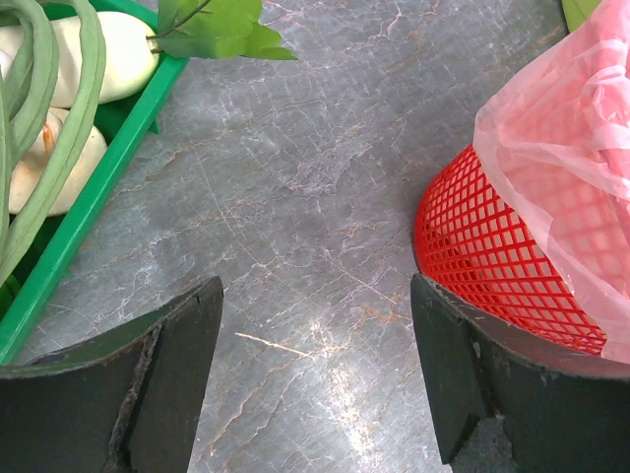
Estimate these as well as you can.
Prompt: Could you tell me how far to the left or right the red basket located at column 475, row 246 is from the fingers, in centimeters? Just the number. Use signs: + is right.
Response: +11.1

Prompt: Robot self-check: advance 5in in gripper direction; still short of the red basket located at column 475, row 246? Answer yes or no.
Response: no

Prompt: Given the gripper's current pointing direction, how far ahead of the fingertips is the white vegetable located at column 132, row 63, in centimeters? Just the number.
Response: 16.8

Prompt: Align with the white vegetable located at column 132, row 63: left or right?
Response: left

